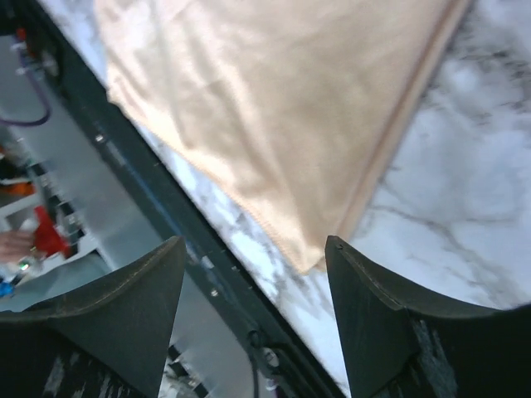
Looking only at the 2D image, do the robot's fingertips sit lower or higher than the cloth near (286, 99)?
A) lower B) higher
A) lower

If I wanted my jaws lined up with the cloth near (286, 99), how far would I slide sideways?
right: 1.7 cm

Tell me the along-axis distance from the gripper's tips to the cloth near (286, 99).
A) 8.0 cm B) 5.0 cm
A) 8.0 cm

